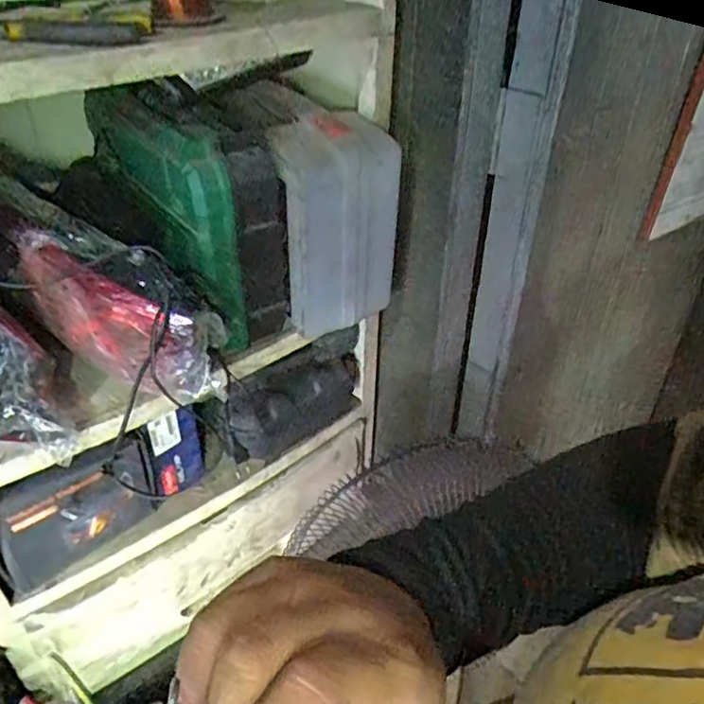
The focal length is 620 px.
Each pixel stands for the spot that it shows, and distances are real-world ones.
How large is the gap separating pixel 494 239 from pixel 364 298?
0.668 feet

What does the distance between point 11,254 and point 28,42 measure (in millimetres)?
210

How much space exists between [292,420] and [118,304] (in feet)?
1.28

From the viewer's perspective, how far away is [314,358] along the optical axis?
92.5 centimetres

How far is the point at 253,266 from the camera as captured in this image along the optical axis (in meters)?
0.72

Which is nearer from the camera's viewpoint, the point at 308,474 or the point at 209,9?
the point at 209,9

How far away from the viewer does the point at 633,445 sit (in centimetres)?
36.3

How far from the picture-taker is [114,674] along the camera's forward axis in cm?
90.4

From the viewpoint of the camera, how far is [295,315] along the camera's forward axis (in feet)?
2.61

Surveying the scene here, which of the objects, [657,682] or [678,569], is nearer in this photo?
[657,682]

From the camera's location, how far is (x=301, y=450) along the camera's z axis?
96.3 cm

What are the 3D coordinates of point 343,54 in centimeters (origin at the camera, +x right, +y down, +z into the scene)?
(-0.9, -35.1, 73.1)

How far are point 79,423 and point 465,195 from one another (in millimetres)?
524

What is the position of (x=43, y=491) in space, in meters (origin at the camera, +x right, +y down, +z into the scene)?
(-0.348, 0.157, 0.698)

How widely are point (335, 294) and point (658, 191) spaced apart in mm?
562

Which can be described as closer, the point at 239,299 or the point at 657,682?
the point at 657,682

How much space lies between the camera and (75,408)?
0.68m

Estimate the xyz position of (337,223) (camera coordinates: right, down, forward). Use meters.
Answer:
(-0.017, -0.152, 0.733)

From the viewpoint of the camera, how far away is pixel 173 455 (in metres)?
0.84

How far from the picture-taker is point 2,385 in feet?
1.97

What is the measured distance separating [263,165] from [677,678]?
1.945ft

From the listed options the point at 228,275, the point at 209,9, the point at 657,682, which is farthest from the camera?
the point at 228,275

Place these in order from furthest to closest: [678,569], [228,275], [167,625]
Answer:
[167,625], [228,275], [678,569]
